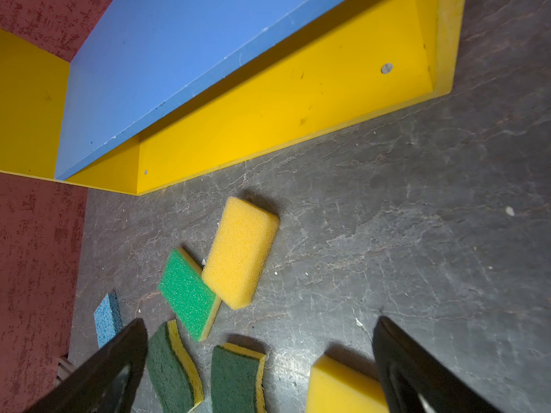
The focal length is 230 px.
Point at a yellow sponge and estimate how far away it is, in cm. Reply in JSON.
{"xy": [248, 225], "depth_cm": 27.3}
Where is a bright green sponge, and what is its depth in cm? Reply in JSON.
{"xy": [193, 300], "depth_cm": 31.9}
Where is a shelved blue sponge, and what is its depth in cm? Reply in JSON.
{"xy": [107, 316], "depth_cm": 46.7}
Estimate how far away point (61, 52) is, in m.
0.607
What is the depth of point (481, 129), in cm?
18.1
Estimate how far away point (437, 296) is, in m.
0.183
